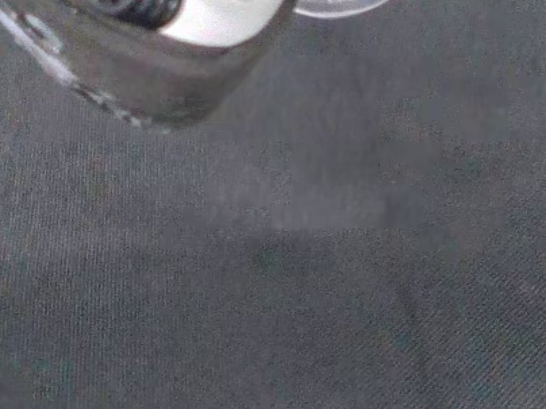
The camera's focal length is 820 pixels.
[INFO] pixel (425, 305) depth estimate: 0.16 m
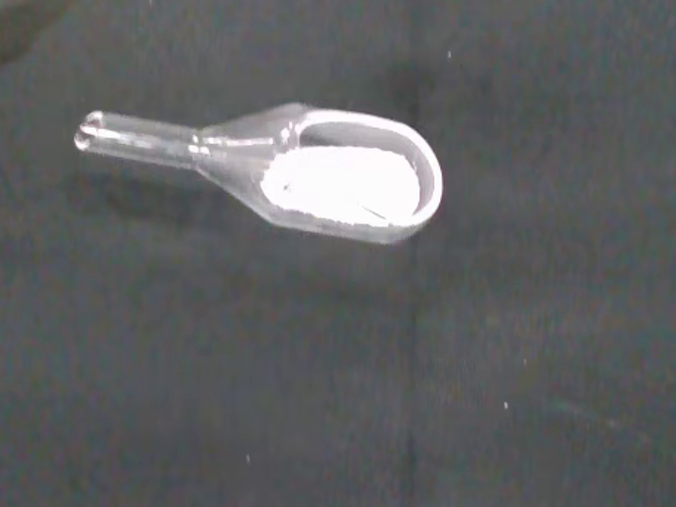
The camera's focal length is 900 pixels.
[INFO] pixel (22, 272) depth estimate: 0.25 m
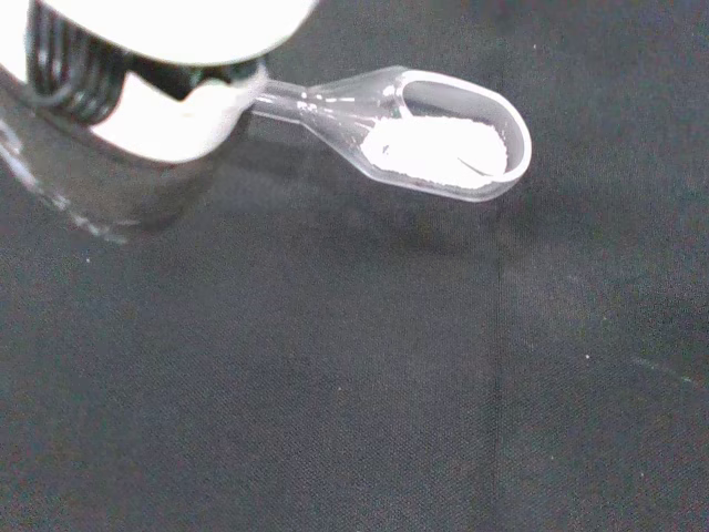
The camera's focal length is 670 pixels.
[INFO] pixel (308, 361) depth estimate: 0.19 m
